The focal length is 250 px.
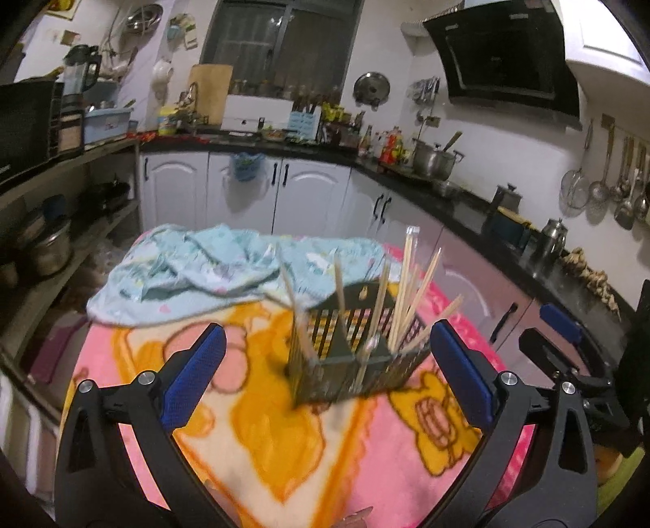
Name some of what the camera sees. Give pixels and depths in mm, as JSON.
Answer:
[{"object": "pink-and-orange cartoon blanket", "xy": [251, 439], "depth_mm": 237}]

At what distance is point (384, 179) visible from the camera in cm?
108.4

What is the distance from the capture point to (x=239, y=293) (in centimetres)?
45.4

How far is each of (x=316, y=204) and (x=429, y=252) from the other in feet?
2.767

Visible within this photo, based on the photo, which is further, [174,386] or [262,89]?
[262,89]

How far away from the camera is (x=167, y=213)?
1.237m

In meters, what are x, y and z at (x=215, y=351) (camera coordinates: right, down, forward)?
(-0.047, 0.040, 0.096)

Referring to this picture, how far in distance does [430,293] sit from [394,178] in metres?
0.659

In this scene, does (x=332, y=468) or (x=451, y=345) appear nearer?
(x=451, y=345)

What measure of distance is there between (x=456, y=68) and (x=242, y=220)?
1.583 m

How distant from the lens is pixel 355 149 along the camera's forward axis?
1745 mm

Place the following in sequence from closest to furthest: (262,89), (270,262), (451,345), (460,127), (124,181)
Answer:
(451,345) → (270,262) → (124,181) → (460,127) → (262,89)

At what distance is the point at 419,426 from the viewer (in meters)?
0.287

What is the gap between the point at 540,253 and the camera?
2.083 feet

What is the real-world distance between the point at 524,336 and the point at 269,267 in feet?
1.456

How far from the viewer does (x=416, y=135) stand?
163.7cm

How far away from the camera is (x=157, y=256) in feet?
1.504

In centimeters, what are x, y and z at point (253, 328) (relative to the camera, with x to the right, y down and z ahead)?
(-12.1, 11.9, 40.2)
